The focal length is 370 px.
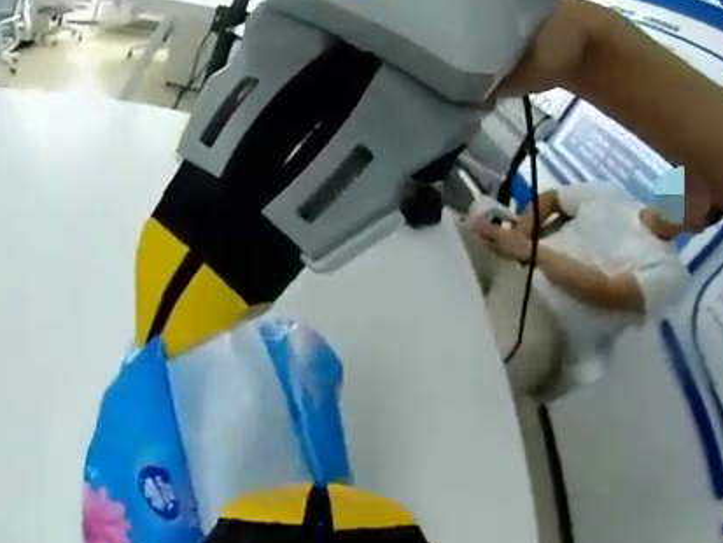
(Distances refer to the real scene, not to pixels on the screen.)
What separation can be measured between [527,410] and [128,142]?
1.718m

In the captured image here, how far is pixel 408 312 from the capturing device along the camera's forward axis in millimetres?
306

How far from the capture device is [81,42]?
2.273 m

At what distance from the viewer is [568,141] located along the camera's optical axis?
5.779ft

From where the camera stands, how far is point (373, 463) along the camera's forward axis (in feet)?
0.645

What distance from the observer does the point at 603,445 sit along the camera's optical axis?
1164mm

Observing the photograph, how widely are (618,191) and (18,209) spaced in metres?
1.251

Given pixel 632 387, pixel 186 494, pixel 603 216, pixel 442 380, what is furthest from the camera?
pixel 632 387

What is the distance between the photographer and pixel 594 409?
1273mm

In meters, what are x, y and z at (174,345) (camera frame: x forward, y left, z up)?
(0.113, 0.064, -0.025)

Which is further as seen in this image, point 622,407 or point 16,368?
point 622,407

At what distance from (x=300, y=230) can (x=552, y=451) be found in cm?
172.6

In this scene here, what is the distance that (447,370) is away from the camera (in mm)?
280

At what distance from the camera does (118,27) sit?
8.446 feet

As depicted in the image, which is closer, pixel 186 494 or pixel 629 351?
pixel 186 494

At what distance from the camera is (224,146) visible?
10.3cm

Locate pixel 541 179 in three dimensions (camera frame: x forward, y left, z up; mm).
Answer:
(1874, -1021, 535)

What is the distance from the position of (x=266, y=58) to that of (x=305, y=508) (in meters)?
0.129

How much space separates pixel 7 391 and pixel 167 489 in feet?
0.395

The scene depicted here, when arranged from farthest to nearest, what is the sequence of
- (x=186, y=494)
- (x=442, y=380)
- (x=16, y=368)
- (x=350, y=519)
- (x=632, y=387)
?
(x=632, y=387), (x=442, y=380), (x=16, y=368), (x=186, y=494), (x=350, y=519)

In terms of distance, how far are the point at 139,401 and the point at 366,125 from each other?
0.385 feet

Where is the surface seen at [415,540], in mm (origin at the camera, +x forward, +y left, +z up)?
(66, -14, -59)
